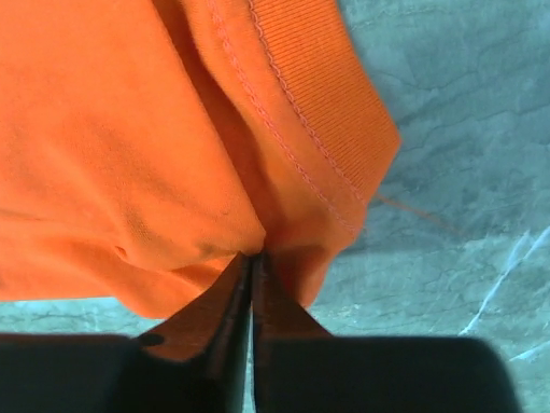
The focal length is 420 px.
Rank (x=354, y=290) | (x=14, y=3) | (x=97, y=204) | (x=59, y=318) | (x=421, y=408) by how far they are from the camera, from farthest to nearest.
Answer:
(x=59, y=318)
(x=354, y=290)
(x=97, y=204)
(x=14, y=3)
(x=421, y=408)

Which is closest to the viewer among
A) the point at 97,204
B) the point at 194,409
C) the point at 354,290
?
the point at 194,409

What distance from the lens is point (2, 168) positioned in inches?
5.00

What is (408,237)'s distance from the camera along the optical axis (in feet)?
0.472

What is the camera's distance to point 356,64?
0.109m

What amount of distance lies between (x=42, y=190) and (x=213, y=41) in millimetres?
75

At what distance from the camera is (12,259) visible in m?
0.153

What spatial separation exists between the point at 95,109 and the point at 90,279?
0.218 feet

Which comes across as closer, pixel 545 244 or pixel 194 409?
pixel 194 409

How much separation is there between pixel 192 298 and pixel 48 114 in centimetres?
7.9

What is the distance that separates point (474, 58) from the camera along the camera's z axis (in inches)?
4.28

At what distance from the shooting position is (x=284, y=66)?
104 mm

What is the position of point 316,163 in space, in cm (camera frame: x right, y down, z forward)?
(1.1, -1.2, 11.4)

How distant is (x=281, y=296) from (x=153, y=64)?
0.068 m

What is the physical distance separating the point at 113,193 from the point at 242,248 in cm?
4.4

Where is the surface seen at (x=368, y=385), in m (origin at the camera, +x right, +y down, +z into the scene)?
(0.007, 0.013, 0.031)

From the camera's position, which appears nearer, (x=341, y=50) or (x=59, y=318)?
(x=341, y=50)

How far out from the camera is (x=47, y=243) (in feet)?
0.485

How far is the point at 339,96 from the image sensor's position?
0.110 m

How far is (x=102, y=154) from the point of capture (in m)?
0.124

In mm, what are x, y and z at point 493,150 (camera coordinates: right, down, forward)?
(63, -16, 123)

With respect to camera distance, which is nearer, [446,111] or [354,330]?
[446,111]

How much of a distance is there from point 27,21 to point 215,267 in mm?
92
